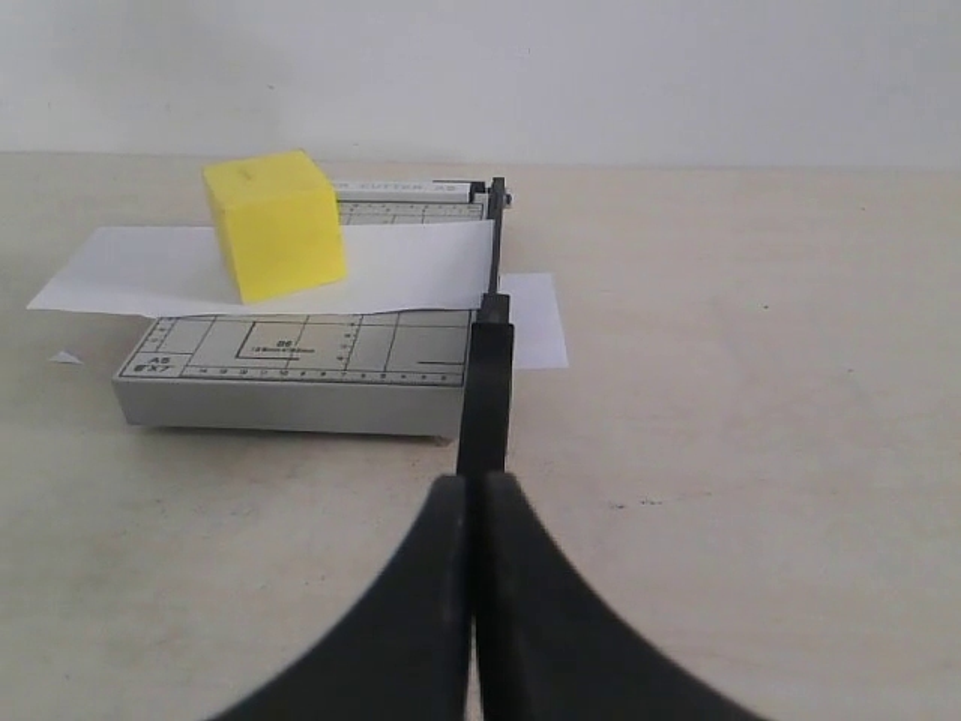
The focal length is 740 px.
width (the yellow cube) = 0.065 meters
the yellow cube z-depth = 0.400 meters
